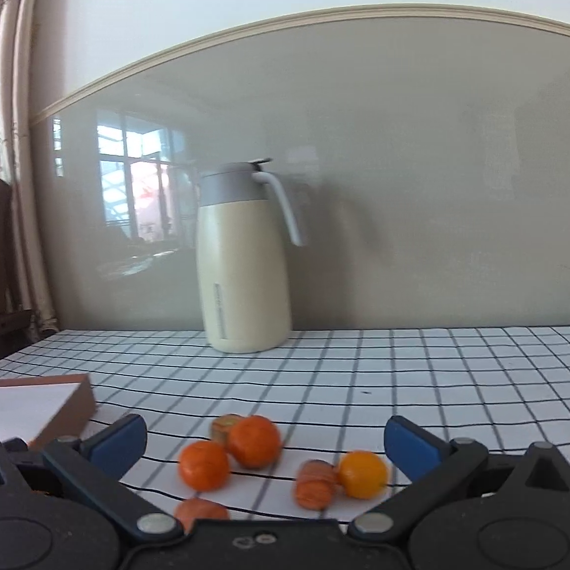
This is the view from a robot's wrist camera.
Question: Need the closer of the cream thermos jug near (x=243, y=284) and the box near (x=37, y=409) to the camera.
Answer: box

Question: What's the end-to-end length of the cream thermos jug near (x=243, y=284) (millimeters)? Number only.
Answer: 267

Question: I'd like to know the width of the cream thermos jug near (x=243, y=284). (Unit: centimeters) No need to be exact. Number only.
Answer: 13

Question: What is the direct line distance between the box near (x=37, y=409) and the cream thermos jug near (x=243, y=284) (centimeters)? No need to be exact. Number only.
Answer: 32

